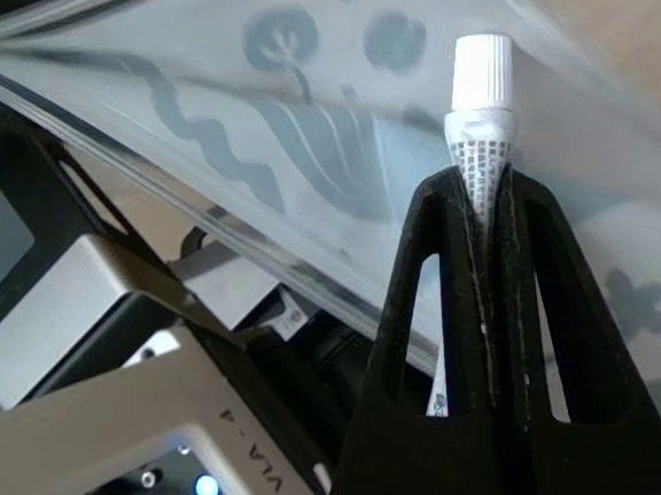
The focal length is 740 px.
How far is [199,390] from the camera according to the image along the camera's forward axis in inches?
19.48

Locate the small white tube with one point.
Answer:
(480, 88)

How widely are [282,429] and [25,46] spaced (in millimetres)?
400

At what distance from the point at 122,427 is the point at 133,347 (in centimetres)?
12.5

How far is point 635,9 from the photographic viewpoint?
21.9 centimetres

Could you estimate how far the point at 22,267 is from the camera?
1.862ft

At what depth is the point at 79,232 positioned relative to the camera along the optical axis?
1.792 ft

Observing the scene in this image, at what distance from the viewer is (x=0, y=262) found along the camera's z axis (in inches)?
23.31

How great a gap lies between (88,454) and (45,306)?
0.194 meters

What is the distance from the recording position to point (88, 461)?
385 millimetres

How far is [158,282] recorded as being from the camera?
1.790 feet

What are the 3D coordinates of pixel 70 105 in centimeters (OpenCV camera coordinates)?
(-5.6, -3.1, 16.6)

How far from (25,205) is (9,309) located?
77 millimetres

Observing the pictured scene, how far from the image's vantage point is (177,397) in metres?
0.474

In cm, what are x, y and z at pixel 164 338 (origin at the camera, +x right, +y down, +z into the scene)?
(-11.0, 6.1, 52.0)
